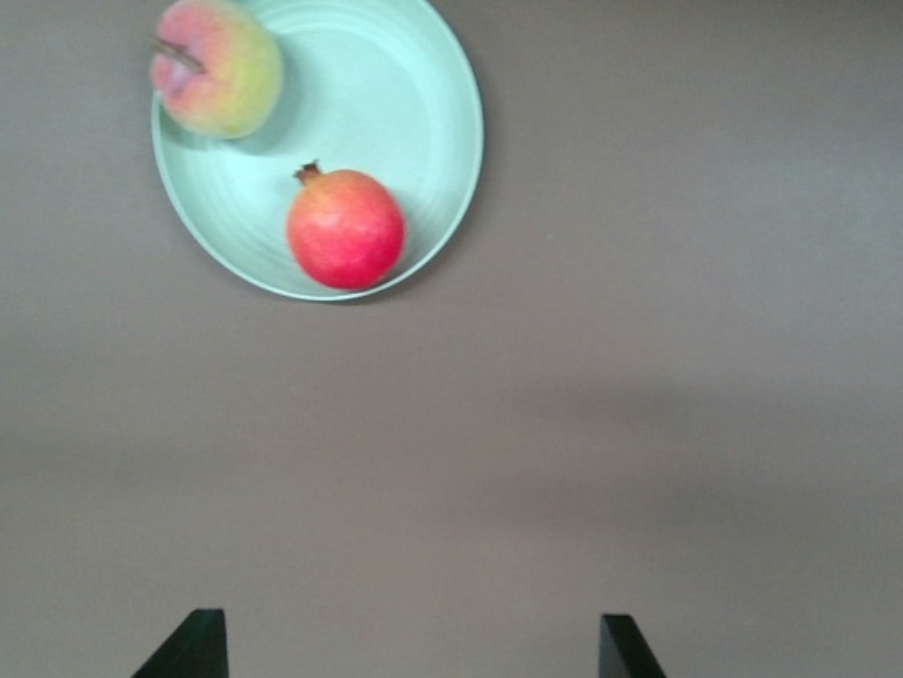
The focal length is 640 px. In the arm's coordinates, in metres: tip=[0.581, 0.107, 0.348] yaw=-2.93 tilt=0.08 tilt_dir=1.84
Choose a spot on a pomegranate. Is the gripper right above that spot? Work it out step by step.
Pomegranate: pixel (345, 225)
Where the gripper would land: (440, 386)
Error right in the image ≈ -0.057 m
Error up in the image ≈ 0.120 m
Image right, in the arm's axes = (cos(yaw), sin(yaw)) = (cos(-2.93), sin(-2.93)) = (-0.978, -0.210)
Image up, in the arm's axes = (-sin(yaw), cos(yaw)) = (0.210, -0.978)
Move = error right × image right + error up × image up = -0.057 × (-0.978, -0.210) + 0.120 × (0.210, -0.978) = (0.081, -0.105) m
Target = tip + move = (0.581, 0.107) + (0.081, -0.105) = (0.662, 0.002) m
Distance to move = √(0.081² + (-0.105)²) = 0.133 m
Lined up (within 0.02 m)? 0.133 ≥ 0.02, so no
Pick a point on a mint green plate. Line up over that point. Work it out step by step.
Mint green plate: pixel (381, 102)
Where the gripper would land: (440, 386)
Error right in the image ≈ -0.038 m
Error up in the image ≈ 0.211 m
Image right, in the arm's axes = (cos(yaw), sin(yaw)) = (cos(-2.93), sin(-2.93)) = (-0.978, -0.210)
Image up, in the arm's axes = (-sin(yaw), cos(yaw)) = (0.210, -0.978)
Move = error right × image right + error up × image up = -0.038 × (-0.978, -0.210) + 0.211 × (0.210, -0.978) = (0.081, -0.198) m
Target = tip + move = (0.581, 0.107) + (0.081, -0.198) = (0.662, -0.091) m
Distance to move = √(0.081² + (-0.198)²) = 0.214 m
Already lined up (within 0.02 m)? 0.214 ≥ 0.02, so no
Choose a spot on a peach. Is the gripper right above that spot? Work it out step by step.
Peach: pixel (217, 69)
Where the gripper would land: (440, 386)
Error right in the image ≈ -0.131 m
Error up in the image ≈ 0.213 m
Image right, in the arm's axes = (cos(yaw), sin(yaw)) = (cos(-2.93), sin(-2.93)) = (-0.978, -0.210)
Image up, in the arm's axes = (-sin(yaw), cos(yaw)) = (0.210, -0.978)
Move = error right × image right + error up × image up = -0.131 × (-0.978, -0.210) + 0.213 × (0.210, -0.978) = (0.173, -0.181) m
Target = tip + move = (0.581, 0.107) + (0.173, -0.181) = (0.754, -0.074) m
Distance to move = √(0.173² + (-0.181)²) = 0.250 m
Lined up (within 0.02 m)? 0.250 ≥ 0.02, so no
